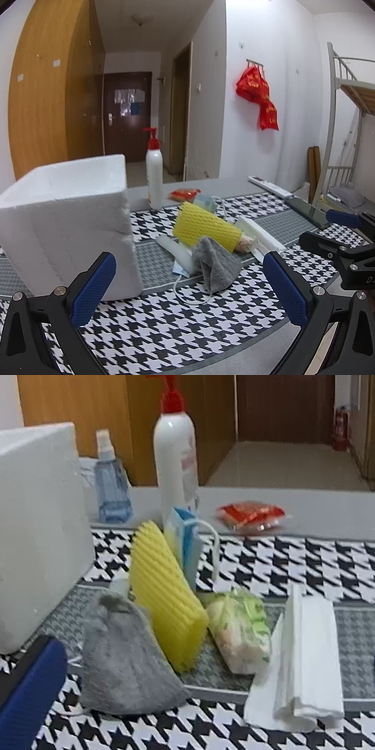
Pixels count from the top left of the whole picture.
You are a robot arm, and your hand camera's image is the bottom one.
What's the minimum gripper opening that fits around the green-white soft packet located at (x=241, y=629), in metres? about 0.043 m
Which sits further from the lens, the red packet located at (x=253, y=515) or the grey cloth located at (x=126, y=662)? the red packet
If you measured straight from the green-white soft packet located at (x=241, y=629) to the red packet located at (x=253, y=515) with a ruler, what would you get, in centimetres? about 21.5 cm
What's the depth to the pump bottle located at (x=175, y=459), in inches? about 16.5 in
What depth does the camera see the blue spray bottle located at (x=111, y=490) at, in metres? about 0.489 m
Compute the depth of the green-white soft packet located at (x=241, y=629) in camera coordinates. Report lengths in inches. about 10.0 in
